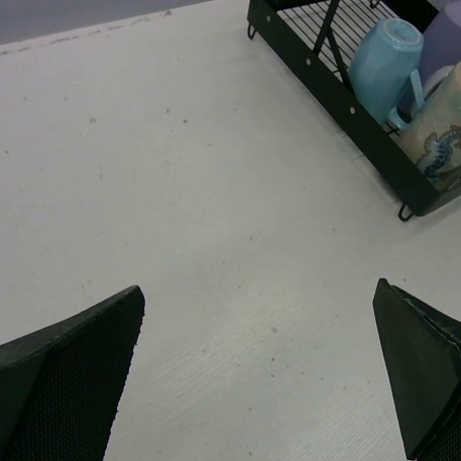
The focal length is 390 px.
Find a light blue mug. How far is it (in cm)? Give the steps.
Pixel: (382, 70)
Edges: (348, 72), (417, 70)
Apparent size = √((417 − 348)² + (72 − 70)²) = 69 px
Real size ≈ 8.2 cm
Depth = focal length × real size / apparent size = 390 × 8.2 / 69 = 46.3 cm
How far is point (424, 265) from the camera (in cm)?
47.5
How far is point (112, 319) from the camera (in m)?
0.117
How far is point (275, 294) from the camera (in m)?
0.416
